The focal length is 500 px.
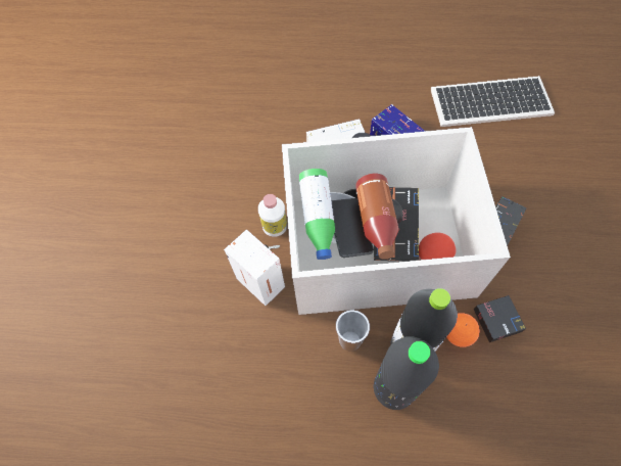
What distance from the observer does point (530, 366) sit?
3.421 ft

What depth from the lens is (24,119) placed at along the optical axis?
1.384 meters

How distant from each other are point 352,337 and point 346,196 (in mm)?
310

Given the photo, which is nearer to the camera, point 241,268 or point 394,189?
point 241,268

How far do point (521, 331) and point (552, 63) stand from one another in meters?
0.807

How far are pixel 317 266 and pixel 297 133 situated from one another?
0.389 meters

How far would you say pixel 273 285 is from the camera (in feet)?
3.513

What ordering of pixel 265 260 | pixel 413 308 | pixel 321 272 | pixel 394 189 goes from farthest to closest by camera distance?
1. pixel 394 189
2. pixel 265 260
3. pixel 321 272
4. pixel 413 308

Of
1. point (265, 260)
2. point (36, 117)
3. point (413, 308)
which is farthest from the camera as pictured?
point (36, 117)

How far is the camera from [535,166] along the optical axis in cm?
126.6

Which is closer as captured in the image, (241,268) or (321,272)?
(321,272)

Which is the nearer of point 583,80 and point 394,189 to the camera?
point 394,189

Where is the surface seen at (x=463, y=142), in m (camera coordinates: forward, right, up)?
(1.081, 0.329, 0.195)

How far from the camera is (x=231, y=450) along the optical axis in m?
0.986

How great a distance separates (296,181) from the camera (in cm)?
115.7

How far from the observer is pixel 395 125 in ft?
4.097

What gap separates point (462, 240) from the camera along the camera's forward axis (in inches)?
45.37

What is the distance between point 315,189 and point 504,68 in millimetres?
780

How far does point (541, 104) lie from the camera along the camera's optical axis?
1.336 metres

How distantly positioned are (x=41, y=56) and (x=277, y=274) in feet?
3.455

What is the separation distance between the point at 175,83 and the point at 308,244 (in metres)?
0.643

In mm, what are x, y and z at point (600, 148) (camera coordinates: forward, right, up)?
(1284, 741, 216)

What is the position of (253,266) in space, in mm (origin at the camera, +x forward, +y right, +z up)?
(988, -112, -66)
